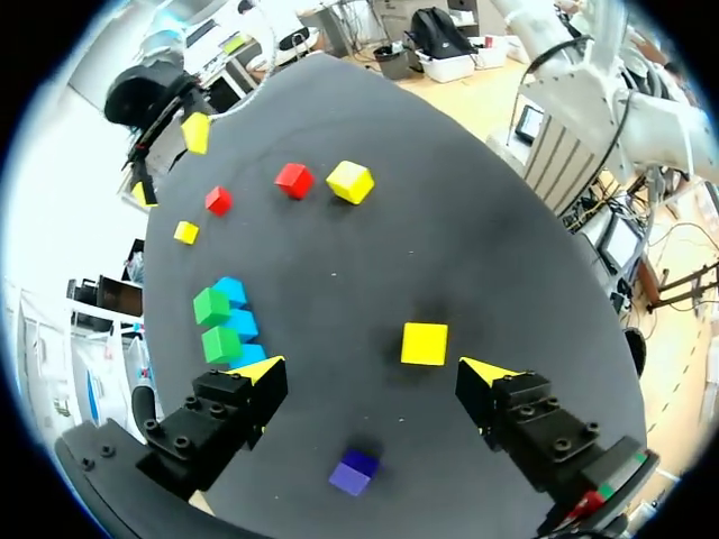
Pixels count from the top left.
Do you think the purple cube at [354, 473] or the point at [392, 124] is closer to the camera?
The nearer one is the purple cube at [354, 473].
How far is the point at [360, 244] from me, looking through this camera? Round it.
Maybe 23 centimeters.
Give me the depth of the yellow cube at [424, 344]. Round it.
That's 16 centimeters.
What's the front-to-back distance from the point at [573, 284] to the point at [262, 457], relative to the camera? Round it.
The point at [262, 457] is farther by 4 centimeters.
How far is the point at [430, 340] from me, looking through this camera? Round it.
Maybe 16 centimeters.
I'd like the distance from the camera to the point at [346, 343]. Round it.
Roughly 21 centimeters.
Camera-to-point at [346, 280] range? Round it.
Roughly 23 centimeters from the viewpoint.
